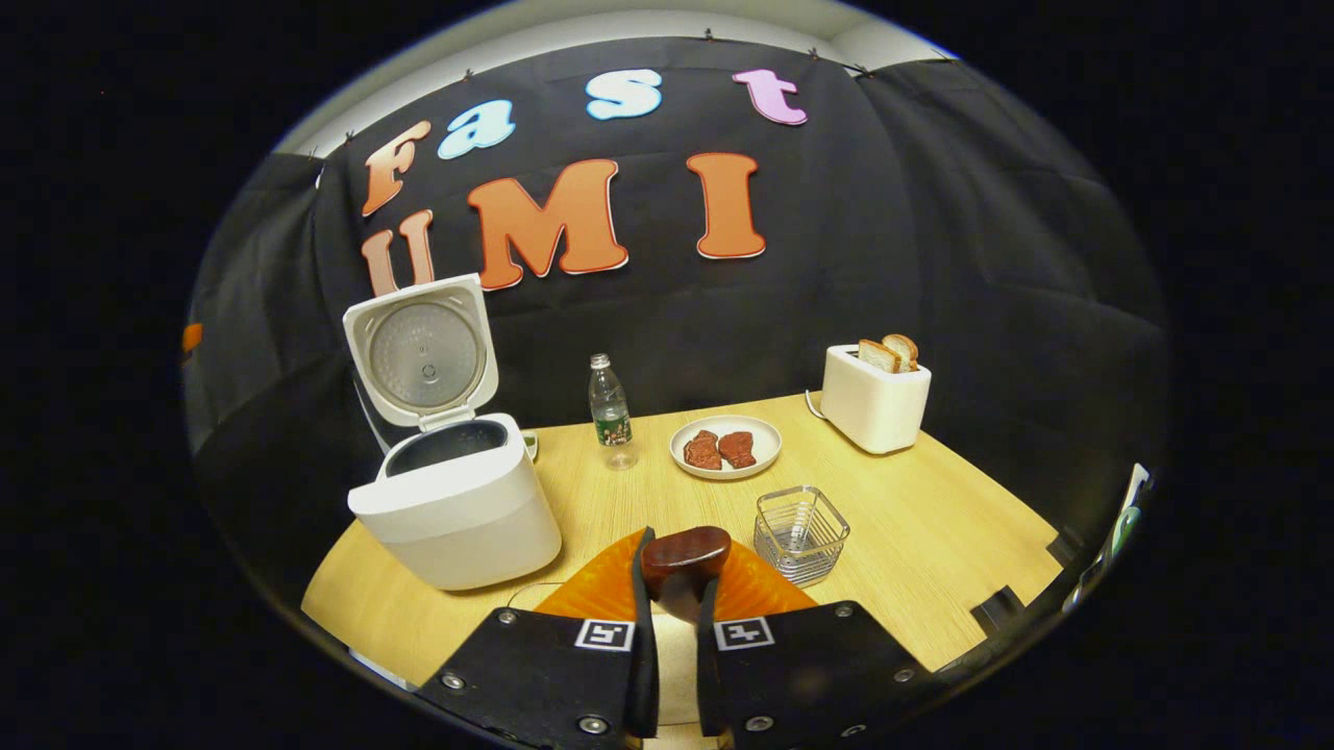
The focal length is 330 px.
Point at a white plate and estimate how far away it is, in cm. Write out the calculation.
Location: (730, 423)
Opposite edges: (668, 447), (781, 447)
Size in pixels = 781 - 668 = 113 px
Real size: about 20.5 cm
Distance from the camera = focal length * real size / size in pixels = 330 * 20.5 / 113 = 59.9 cm
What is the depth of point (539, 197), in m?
0.600
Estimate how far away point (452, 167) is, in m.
0.533
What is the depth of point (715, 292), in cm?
72.4
